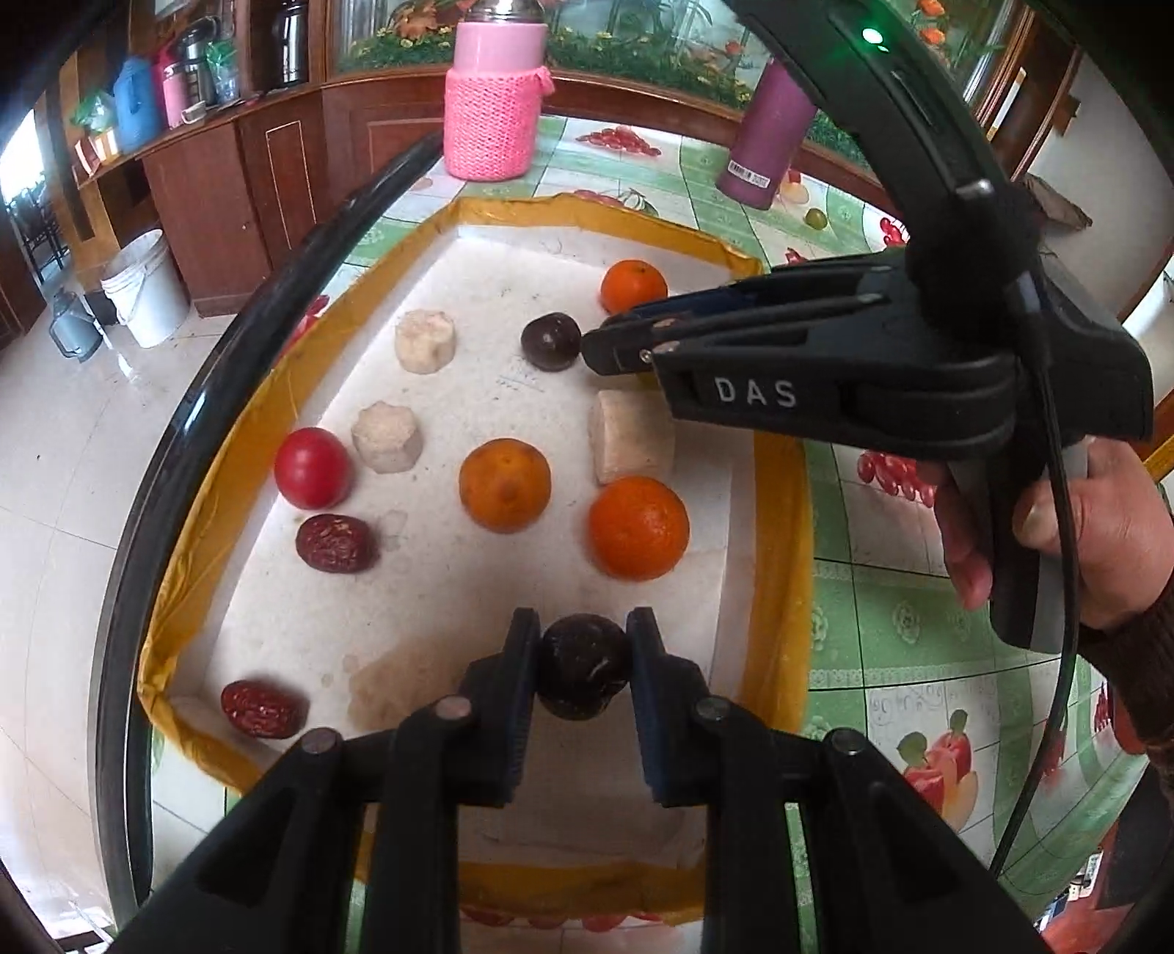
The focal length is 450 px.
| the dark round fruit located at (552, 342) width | 3 cm |
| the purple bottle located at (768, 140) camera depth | 29 cm |
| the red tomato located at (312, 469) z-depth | 13 cm |
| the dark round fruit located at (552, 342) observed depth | 19 cm |
